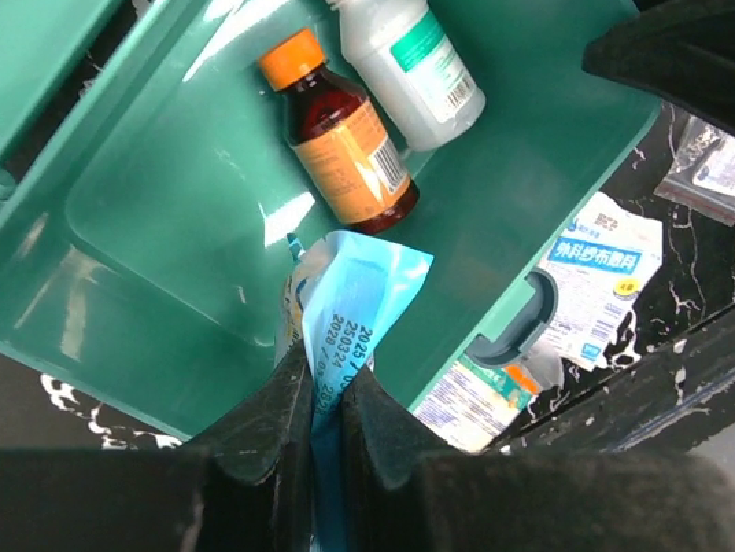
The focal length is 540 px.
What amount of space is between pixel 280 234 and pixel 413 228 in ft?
0.241

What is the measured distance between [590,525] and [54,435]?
1.088 ft

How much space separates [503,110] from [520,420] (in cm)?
24.6

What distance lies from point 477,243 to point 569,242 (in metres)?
0.137

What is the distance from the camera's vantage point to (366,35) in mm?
238

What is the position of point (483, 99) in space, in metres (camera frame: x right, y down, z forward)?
(0.057, -0.087, 0.271)

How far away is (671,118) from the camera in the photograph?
36.8cm

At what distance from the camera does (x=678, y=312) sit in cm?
43.0

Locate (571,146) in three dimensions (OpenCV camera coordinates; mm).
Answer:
(82, -52, 222)

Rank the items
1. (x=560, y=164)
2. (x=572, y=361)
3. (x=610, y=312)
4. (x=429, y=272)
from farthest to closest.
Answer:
(x=572, y=361), (x=610, y=312), (x=429, y=272), (x=560, y=164)

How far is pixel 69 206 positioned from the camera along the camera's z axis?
25.6 centimetres

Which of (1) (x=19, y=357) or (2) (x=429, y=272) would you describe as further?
(2) (x=429, y=272)

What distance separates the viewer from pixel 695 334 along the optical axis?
1.477ft

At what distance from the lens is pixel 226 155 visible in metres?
0.274

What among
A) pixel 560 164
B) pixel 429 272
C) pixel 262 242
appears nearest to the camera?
pixel 560 164

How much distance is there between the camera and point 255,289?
0.994ft

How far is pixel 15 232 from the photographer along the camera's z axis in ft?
0.541

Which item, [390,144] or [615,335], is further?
[615,335]

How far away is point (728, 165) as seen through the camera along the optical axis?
38.7cm

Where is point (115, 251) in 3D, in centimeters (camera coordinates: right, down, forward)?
(-13.0, -1.2, 27.0)

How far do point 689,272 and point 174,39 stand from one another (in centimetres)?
39.2

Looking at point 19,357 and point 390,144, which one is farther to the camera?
point 390,144

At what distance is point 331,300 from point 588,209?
27.8 centimetres
